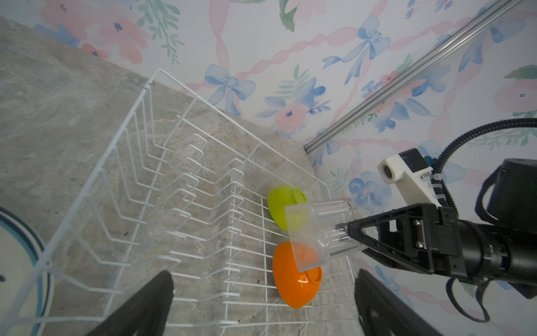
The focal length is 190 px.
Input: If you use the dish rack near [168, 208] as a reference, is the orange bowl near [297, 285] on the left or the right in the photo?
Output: Right.
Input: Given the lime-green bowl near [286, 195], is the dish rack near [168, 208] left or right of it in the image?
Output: Left.
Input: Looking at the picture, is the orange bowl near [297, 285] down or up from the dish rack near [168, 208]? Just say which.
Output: Down.
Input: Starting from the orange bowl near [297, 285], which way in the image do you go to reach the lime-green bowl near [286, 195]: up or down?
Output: Up.
